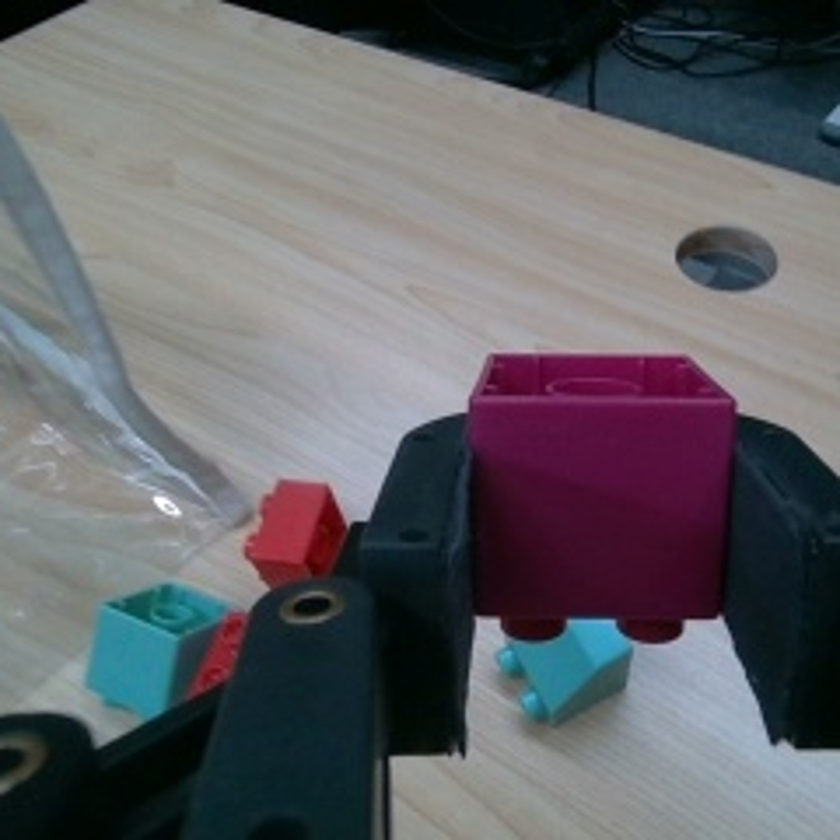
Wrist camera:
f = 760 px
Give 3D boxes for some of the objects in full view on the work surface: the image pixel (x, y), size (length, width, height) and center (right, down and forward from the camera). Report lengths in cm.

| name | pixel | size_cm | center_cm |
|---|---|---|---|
| teal toy block | [148, 649] | [4.2, 3.6, 3.2] | [-8.2, 7.3, 26.0] |

